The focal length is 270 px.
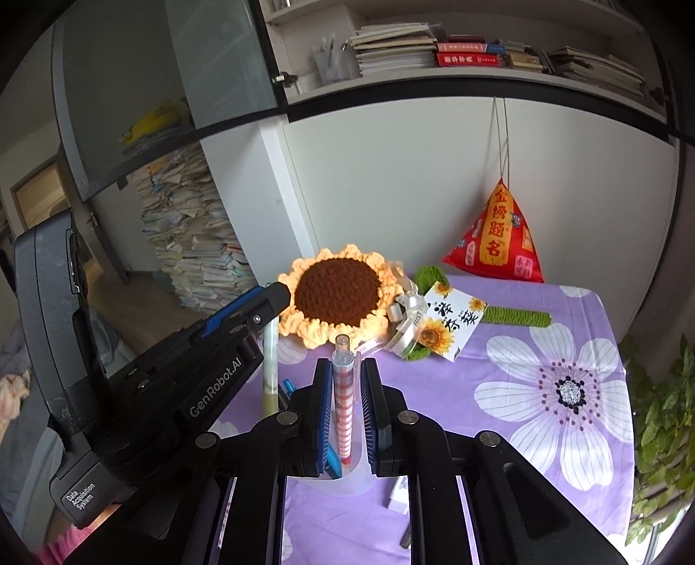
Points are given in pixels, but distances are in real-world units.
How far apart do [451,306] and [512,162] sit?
1.200ft

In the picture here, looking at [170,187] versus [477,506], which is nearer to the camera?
[477,506]

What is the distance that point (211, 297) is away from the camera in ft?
4.270

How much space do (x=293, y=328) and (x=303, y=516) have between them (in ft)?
0.799

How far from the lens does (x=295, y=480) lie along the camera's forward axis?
0.241m

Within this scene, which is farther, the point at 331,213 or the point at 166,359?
the point at 331,213

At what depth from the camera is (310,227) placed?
0.745 meters

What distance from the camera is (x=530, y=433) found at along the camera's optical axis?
0.215 metres

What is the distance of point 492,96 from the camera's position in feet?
1.200

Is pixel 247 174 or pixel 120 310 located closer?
pixel 247 174

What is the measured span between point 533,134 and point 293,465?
24.66 inches

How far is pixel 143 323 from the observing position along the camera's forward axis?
1.546 metres

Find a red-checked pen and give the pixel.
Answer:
(343, 417)

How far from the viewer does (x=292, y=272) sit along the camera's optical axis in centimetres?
45.2

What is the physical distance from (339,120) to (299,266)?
0.355 metres

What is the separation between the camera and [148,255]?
201.1 cm

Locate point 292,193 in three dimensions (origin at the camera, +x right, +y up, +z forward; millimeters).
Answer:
(-141, 276, 666)

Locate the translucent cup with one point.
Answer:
(348, 480)

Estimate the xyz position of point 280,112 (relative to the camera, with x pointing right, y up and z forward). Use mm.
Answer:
(-156, 444, 522)
